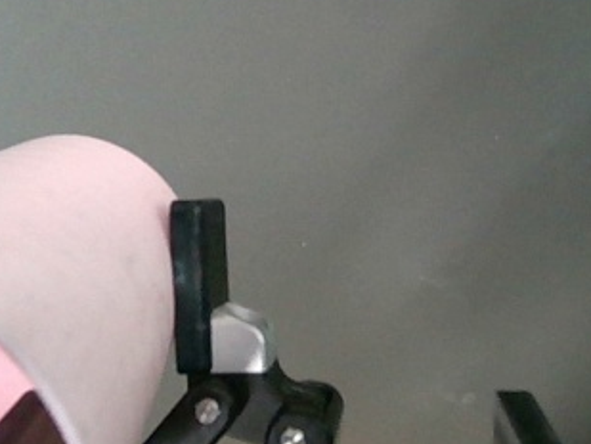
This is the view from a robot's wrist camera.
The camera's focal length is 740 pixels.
If I'm looking through this camera, how far away is point (10,33)? 0.519 m.
Estimate the distance from the camera to point (180,209). 0.177 m.
Distance, point (394,39) to point (557,381)? 0.386 m.
is point (515,87) closer than 1 m to the camera Yes.
Estimate the camera's range to point (0,244). 0.134 m.
Please determine how far apart point (245,127) and point (10,33) are. 0.181 m.
From the camera, how far is point (245,127)? 0.567 m.
Checking: how far is point (180,209) from point (515,87)? 0.444 m.
